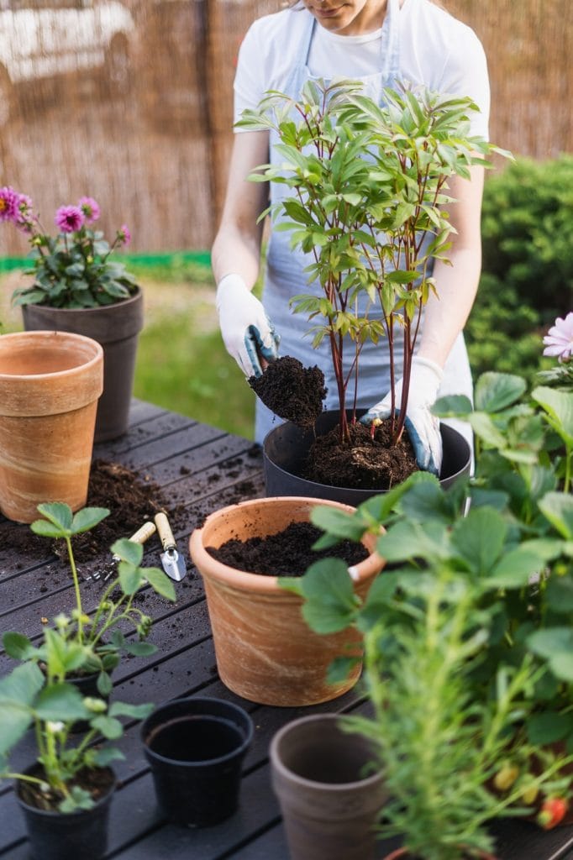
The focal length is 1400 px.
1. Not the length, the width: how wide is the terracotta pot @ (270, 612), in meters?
0.25
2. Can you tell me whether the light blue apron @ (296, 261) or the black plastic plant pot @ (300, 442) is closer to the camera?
black plastic plant pot
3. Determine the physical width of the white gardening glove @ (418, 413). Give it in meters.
0.10
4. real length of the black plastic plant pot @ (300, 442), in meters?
0.30
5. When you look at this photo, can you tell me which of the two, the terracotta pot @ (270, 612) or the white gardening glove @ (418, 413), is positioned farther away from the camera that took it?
white gardening glove
